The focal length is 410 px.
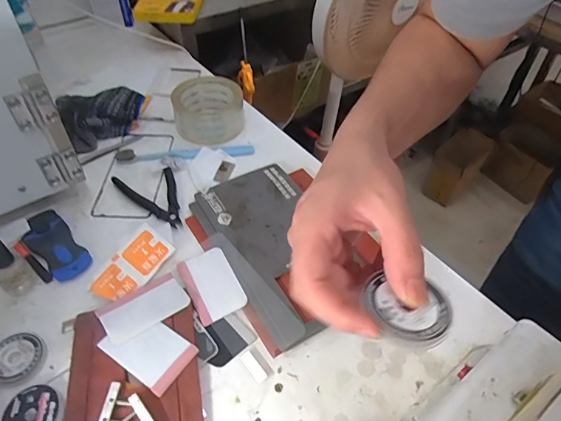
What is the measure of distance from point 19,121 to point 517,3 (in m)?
0.45

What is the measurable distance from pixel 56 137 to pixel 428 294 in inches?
15.79

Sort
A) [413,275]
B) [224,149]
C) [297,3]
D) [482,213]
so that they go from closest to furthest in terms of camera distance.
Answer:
1. [413,275]
2. [224,149]
3. [297,3]
4. [482,213]

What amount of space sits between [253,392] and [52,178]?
32.2 cm

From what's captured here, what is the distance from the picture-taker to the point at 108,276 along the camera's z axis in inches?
16.20

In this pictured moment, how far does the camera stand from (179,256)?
44.6 cm

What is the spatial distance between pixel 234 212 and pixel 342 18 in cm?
42.1

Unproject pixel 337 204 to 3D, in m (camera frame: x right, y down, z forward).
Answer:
(0.033, -0.004, 0.242)

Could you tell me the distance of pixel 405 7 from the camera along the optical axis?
723 millimetres

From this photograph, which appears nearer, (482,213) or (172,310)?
(172,310)

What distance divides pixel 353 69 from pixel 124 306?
0.58 metres

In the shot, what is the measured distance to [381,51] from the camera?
76.4cm

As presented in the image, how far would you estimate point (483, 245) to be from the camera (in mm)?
1414

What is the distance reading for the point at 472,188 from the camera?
143.6 cm

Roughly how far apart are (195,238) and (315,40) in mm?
435

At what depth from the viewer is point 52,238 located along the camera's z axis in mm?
455

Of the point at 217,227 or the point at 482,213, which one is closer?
the point at 217,227

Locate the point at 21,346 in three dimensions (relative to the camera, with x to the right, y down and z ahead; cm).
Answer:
(-23.6, 12.4, 37.5)

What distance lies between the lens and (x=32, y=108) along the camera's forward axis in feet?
1.34

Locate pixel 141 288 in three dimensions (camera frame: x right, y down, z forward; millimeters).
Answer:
(-142, 80, 421)

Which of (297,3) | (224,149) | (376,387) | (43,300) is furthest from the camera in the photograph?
(297,3)

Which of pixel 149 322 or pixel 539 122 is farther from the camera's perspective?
pixel 539 122

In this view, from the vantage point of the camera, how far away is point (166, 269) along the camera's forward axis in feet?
1.43
